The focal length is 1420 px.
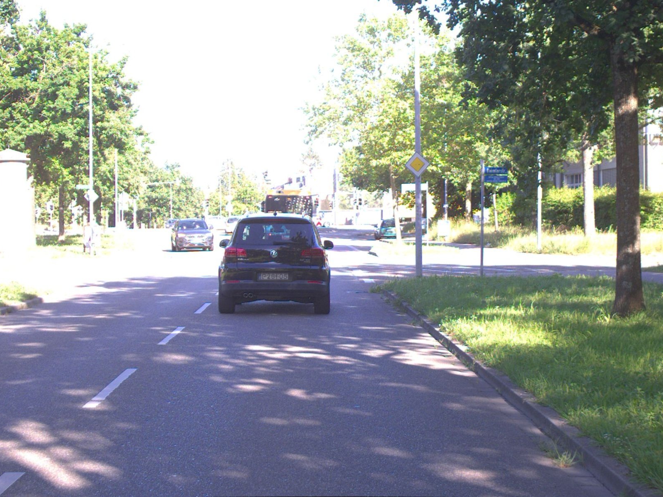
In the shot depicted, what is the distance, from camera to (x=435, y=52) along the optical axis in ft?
200

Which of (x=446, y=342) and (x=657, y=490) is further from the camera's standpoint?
(x=446, y=342)

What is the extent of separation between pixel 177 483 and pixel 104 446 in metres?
1.43

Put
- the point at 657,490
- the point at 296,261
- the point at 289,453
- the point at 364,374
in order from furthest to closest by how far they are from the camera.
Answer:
the point at 296,261 > the point at 364,374 > the point at 289,453 > the point at 657,490

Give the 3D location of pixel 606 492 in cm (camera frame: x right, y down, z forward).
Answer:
(159, 141, 827)

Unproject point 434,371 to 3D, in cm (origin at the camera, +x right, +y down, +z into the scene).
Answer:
(106, 126, 1470)

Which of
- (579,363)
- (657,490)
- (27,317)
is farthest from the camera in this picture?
(27,317)

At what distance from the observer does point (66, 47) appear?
2411 inches

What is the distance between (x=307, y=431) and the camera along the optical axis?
10.4m

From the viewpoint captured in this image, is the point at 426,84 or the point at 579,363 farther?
the point at 426,84

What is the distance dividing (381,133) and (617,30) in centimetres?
4528

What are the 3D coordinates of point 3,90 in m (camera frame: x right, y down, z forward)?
(-14.24, -6.80, 61.41)

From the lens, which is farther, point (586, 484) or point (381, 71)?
point (381, 71)

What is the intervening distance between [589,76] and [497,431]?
10.1 m

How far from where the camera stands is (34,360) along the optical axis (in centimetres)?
1592

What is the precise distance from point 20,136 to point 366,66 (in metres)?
15.6

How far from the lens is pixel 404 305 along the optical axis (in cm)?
2614

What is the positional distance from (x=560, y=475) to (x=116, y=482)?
2.72 m

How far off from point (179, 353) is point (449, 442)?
696 cm

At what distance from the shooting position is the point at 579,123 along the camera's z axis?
18.5 metres

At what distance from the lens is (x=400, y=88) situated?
2433 inches

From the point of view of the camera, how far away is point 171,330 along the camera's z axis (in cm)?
1978

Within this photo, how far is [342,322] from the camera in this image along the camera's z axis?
71.2ft
